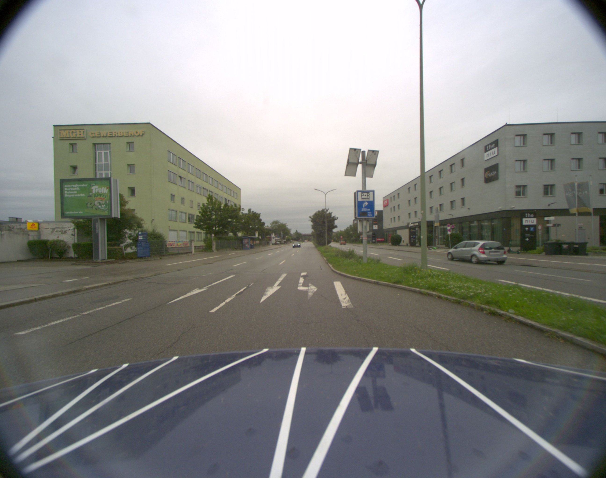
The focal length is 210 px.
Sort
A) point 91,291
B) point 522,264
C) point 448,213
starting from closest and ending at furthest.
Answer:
point 91,291 < point 522,264 < point 448,213

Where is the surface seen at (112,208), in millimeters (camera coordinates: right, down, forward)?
(-13328, -2279, 14827)

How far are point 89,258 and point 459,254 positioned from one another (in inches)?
1123

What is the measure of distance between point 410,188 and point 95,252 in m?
57.2

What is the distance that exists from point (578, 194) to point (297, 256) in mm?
27532

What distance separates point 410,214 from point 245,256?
43.7m

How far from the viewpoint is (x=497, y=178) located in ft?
89.7

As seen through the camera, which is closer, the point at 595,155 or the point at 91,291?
the point at 91,291

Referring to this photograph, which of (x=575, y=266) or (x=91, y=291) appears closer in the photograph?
(x=91, y=291)

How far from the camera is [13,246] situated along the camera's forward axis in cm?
1621

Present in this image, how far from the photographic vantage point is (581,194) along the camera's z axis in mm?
20163

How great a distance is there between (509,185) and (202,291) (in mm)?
35330

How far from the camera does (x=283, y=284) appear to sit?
841 cm

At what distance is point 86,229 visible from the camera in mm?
17499

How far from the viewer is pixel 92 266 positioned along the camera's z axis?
13.9 m

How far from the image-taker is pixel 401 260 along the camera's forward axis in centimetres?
1680

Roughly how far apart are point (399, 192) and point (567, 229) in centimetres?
3517

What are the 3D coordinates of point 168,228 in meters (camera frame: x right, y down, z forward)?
(-22.11, -2.08, 34.69)

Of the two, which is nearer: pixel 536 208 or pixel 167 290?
pixel 167 290

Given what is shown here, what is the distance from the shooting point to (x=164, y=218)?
3379 cm

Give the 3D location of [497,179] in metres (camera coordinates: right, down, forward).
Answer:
(24.93, -7.99, 27.50)

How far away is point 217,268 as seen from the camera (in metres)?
15.0

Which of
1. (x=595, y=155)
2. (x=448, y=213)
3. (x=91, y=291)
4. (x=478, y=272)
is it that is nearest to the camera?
(x=91, y=291)
